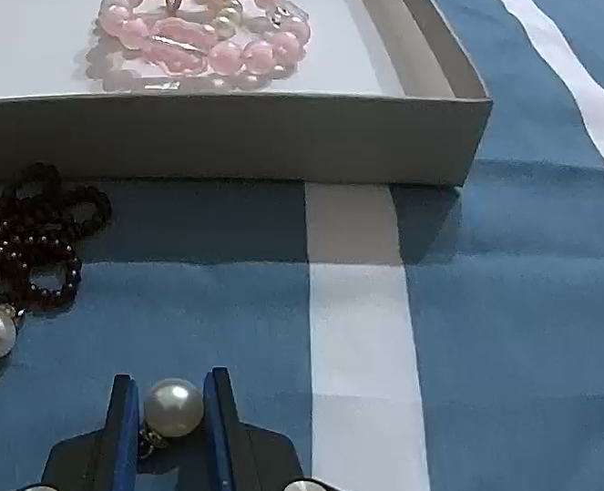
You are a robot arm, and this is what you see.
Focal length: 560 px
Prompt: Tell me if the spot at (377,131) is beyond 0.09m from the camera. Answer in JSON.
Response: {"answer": true}

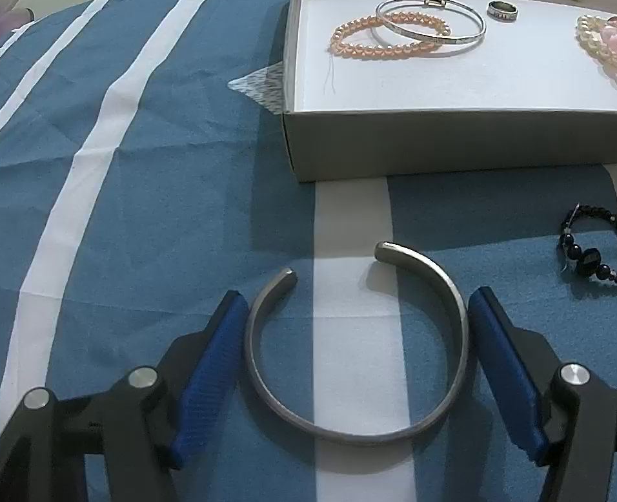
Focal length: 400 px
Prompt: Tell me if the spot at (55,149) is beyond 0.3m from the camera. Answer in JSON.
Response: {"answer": false}

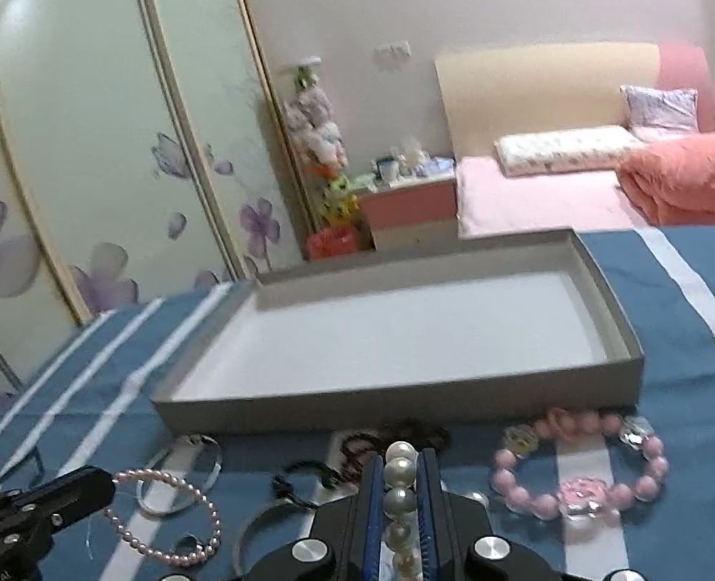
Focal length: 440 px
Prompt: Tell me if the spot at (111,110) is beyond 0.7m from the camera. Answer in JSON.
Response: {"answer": true}

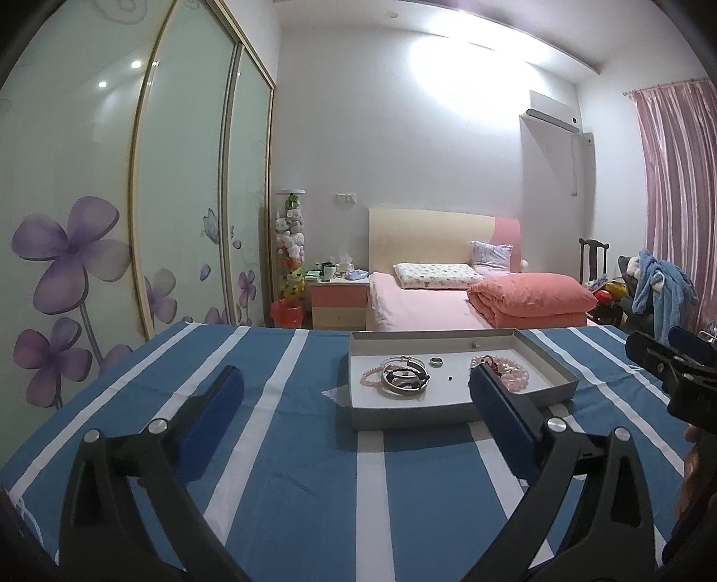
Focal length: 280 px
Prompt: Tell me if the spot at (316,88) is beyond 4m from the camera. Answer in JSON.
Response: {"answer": false}

